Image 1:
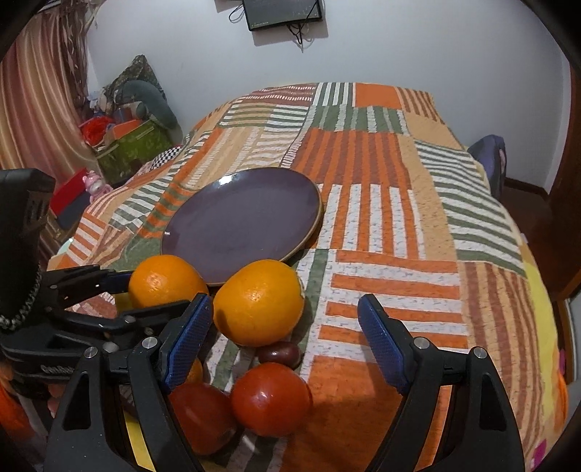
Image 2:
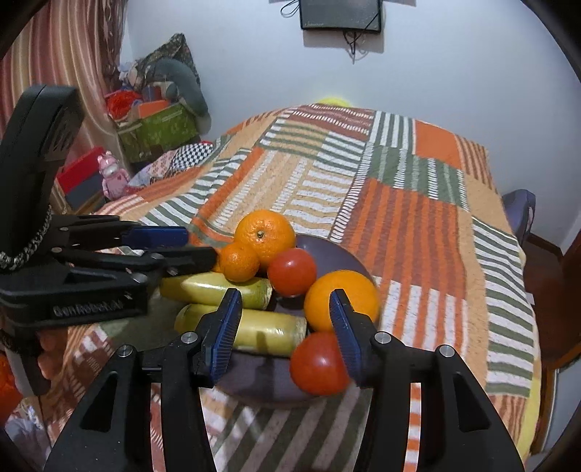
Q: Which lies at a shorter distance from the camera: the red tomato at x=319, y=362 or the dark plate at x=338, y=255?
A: In the depth comparison of the red tomato at x=319, y=362 and the dark plate at x=338, y=255, the closer one is the red tomato.
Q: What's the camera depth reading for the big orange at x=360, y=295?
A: Looking through the camera, the big orange at x=360, y=295 is about 0.167 m away.
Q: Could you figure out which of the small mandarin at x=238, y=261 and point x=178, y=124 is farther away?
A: Of the small mandarin at x=238, y=261 and point x=178, y=124, the more distant from the viewpoint is point x=178, y=124.
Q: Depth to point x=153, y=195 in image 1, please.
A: The distance between the lens and point x=153, y=195 in image 1 is 0.377 m.
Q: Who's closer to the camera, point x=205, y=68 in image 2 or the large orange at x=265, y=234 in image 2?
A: Of point x=205, y=68 in image 2 and the large orange at x=265, y=234 in image 2, nearest the camera position is the large orange at x=265, y=234 in image 2.
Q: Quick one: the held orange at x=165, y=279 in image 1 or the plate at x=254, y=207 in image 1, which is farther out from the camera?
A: Of the plate at x=254, y=207 in image 1 and the held orange at x=165, y=279 in image 1, the more remote from the camera is the plate.
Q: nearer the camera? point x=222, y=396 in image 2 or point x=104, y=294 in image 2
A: Comparing how far point x=222, y=396 in image 2 and point x=104, y=294 in image 2 are from the camera, the nearer is point x=104, y=294 in image 2.
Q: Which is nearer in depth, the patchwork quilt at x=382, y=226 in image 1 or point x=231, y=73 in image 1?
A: Of the patchwork quilt at x=382, y=226 in image 1 and point x=231, y=73 in image 1, the camera is closer to the patchwork quilt at x=382, y=226 in image 1.
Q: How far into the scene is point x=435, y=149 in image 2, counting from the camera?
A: In camera coordinates, point x=435, y=149 in image 2 has a depth of 0.378 m.
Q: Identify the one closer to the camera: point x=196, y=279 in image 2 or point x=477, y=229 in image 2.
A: Point x=196, y=279 in image 2 and point x=477, y=229 in image 2 differ in depth, and the closer of them is point x=196, y=279 in image 2.
